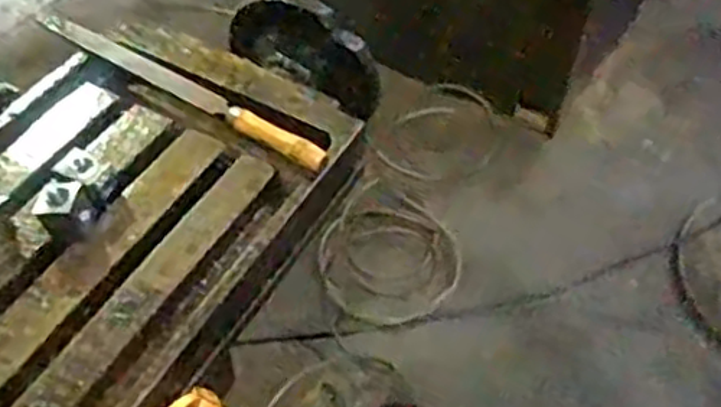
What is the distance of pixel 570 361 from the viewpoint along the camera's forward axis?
5.187ft

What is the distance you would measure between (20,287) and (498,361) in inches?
45.29

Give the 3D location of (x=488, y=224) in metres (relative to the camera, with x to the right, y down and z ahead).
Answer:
(0.274, 0.045, 1.780)

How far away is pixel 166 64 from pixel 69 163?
137 millimetres

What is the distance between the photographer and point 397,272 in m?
1.690

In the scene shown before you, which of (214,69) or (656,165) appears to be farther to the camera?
(656,165)

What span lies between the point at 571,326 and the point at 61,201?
122.3 centimetres

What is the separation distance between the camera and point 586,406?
5.081 feet

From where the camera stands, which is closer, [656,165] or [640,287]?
[640,287]

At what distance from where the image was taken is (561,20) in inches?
79.44

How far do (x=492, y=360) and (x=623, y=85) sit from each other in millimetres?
861

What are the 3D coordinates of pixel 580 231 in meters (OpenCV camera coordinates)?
(0.484, 0.062, 1.818)

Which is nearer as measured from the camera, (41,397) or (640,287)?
(41,397)

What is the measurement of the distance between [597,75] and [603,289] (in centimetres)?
66.8

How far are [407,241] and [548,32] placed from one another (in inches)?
28.38

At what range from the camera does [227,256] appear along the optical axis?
59.3 centimetres

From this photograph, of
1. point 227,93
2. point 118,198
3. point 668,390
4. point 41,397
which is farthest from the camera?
point 668,390

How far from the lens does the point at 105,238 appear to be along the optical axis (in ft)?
1.888

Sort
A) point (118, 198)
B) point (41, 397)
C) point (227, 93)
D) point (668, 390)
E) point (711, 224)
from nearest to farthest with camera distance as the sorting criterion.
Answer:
1. point (41, 397)
2. point (118, 198)
3. point (227, 93)
4. point (668, 390)
5. point (711, 224)

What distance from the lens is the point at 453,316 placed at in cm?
159.1

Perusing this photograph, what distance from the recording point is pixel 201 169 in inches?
24.05

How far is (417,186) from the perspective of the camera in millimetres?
1813

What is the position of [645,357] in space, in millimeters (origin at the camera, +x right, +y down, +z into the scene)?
(546, 294, 1580)
